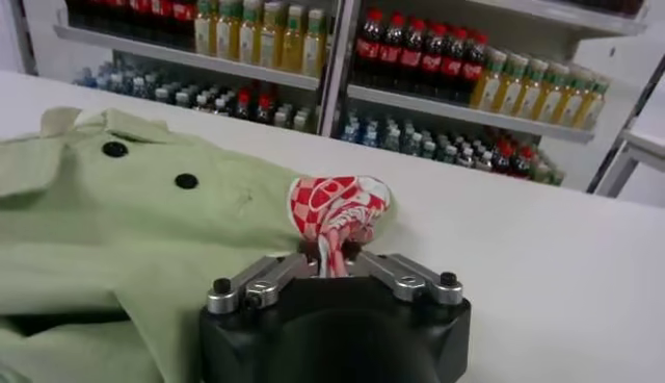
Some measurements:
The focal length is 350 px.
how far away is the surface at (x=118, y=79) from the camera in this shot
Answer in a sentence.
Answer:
Seen from the camera, the surface at (x=118, y=79) lies at a depth of 120.9 cm.
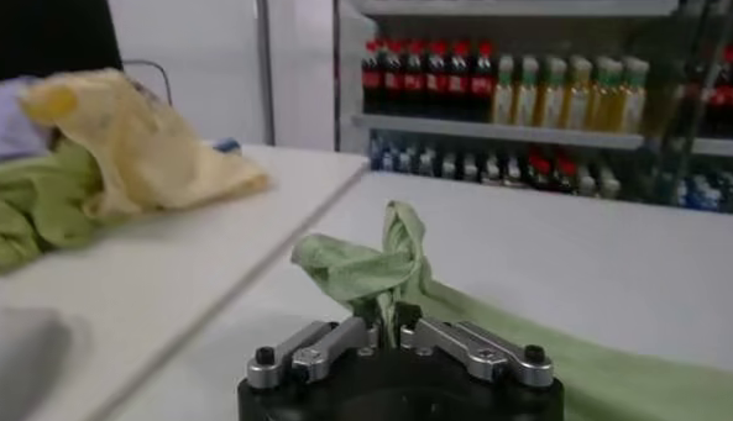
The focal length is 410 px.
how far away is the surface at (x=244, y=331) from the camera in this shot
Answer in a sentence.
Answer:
Seen from the camera, the surface at (x=244, y=331) lies at a depth of 28.9 cm.
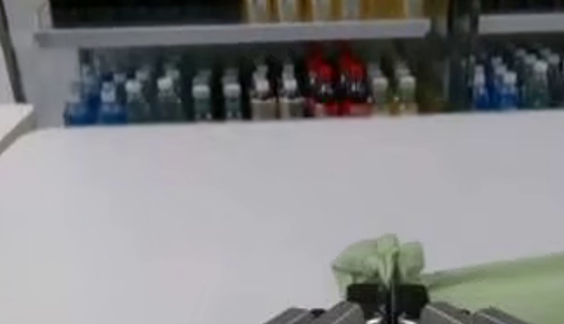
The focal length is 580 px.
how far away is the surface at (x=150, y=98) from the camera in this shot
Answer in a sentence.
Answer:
Seen from the camera, the surface at (x=150, y=98) lies at a depth of 140.6 cm.
